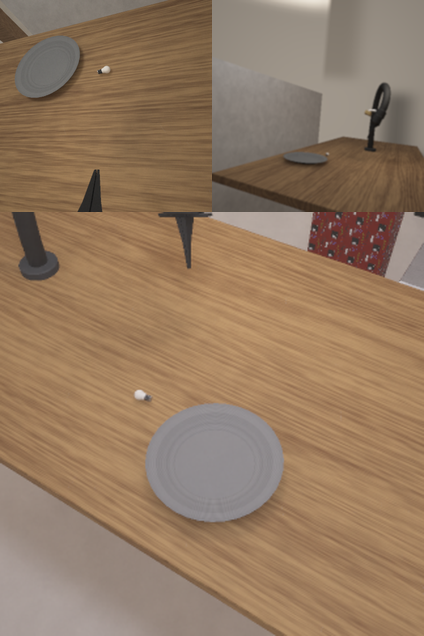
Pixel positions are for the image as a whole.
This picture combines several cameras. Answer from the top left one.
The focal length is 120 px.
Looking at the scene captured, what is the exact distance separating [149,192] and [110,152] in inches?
3.89

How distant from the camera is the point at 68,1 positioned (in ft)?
2.198

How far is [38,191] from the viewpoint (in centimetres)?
27.3

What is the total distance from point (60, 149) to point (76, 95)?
0.467 ft

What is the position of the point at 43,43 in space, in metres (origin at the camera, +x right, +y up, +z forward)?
(-0.219, 0.220, 0.435)

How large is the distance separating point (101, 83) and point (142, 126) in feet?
0.515

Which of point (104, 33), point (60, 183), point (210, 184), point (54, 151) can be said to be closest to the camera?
point (210, 184)

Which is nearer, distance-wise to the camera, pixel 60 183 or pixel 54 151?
pixel 60 183

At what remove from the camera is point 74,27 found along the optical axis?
44.6 centimetres

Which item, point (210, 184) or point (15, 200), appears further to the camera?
point (15, 200)

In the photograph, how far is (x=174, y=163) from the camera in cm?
22.0

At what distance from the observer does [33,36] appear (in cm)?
49.8

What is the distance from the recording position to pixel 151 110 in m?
0.265

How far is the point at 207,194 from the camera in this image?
19.3 cm

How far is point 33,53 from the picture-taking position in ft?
1.426

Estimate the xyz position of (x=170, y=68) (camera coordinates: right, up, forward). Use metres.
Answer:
(0.157, 0.091, 0.287)

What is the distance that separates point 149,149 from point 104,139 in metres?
0.098

